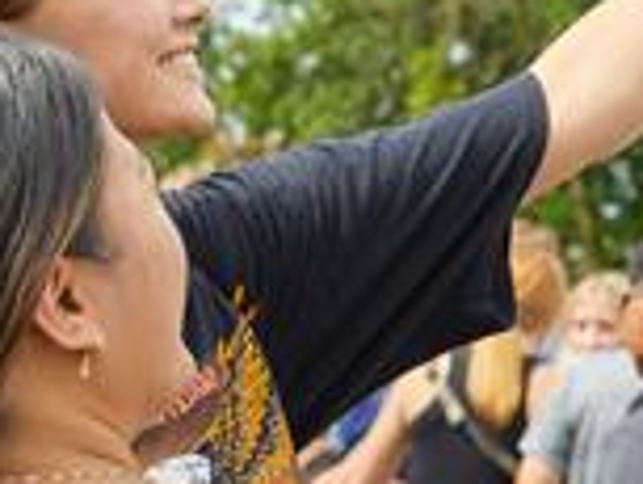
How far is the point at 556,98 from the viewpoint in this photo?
2.74 meters

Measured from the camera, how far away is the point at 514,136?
2661mm

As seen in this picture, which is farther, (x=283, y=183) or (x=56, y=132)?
(x=283, y=183)

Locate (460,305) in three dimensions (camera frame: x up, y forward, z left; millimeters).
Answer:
(-74, 2711, -163)

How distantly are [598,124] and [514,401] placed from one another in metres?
4.38

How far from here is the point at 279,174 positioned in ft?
8.59

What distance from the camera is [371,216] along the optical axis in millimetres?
2603

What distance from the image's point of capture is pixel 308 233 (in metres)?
2.58

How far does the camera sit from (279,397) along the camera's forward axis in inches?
103

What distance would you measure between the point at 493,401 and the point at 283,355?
14.7ft

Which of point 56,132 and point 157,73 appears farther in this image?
point 157,73

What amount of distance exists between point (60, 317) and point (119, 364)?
0.24 feet

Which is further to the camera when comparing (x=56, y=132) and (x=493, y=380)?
(x=493, y=380)

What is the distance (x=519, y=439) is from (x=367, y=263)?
15.1 ft

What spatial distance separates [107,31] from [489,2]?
3908cm

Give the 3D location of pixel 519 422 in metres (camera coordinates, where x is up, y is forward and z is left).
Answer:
(-0.56, 7.18, -0.61)

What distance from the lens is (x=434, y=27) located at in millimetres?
41100

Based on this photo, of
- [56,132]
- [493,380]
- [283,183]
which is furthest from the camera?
[493,380]

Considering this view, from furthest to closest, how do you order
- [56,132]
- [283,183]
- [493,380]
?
1. [493,380]
2. [283,183]
3. [56,132]

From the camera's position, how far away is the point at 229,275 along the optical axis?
8.31ft

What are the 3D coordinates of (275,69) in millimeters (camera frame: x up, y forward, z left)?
(3216, 42265, 867)

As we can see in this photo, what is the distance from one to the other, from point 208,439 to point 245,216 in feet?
0.93

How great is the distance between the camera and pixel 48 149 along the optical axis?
1.72m
